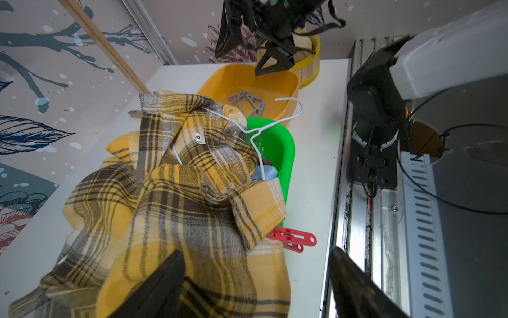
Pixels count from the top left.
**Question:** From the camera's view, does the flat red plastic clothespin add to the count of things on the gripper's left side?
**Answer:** no

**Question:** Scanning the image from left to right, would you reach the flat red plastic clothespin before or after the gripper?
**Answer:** after

